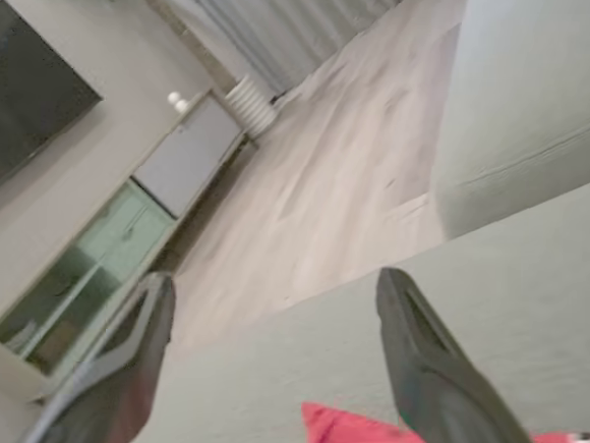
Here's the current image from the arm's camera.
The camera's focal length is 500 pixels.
What depth does the camera see the spot at pixel x=215, y=326 at in feet? Just the number. 5.3
How far into the scene is the spot at pixel x=333, y=133, counting from the camera in feet? Just the number. 7.4
What's the spatial distance between the spot at pixel x=307, y=174 and the spot at pixel x=302, y=69 in feet? Just the number. 6.8
What's the camera depth reading for the spot at pixel x=10, y=195 in feet? Just the number. 7.5
How far from the camera would you say the spot at pixel x=302, y=69 is in feet? Just the number. 12.9
For this image, determine the depth of the spot at pixel x=100, y=142. Use feet. Just the number. 9.0
